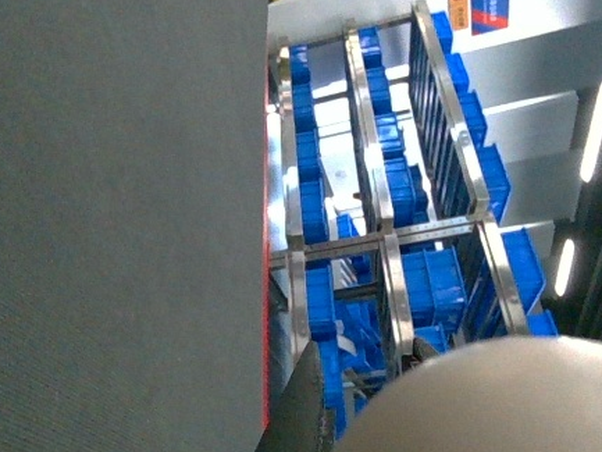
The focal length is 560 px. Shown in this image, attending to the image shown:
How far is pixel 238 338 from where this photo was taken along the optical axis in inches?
24.78

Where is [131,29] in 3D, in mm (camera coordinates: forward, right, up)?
(495, -151, 175)

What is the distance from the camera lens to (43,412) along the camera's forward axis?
11.30 inches

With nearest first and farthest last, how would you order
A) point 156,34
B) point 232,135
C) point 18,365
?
point 18,365, point 156,34, point 232,135

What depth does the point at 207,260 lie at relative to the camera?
0.577m

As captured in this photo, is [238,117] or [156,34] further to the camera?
[238,117]

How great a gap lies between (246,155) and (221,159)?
11.9 cm

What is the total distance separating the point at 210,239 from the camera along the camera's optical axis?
0.600m

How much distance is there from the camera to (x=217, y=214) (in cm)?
63.8

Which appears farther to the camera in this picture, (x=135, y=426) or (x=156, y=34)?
(x=156, y=34)

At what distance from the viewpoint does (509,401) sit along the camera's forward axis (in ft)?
0.264

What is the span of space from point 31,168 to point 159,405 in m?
0.195

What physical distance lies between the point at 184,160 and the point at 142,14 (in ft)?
0.474

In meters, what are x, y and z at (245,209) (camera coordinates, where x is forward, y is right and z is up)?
(0.752, -0.075, 0.022)

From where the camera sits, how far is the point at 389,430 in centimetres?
8.6

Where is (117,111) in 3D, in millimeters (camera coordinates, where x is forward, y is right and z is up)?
(434, -143, 89)

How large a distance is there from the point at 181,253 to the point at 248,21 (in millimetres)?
601

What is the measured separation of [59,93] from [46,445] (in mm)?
212

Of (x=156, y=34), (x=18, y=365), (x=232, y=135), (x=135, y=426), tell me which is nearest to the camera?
(x=18, y=365)

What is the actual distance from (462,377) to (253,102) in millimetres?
859

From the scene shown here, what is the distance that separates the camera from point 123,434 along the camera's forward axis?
13.96 inches

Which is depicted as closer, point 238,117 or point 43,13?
point 43,13

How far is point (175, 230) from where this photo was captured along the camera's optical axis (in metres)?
0.508
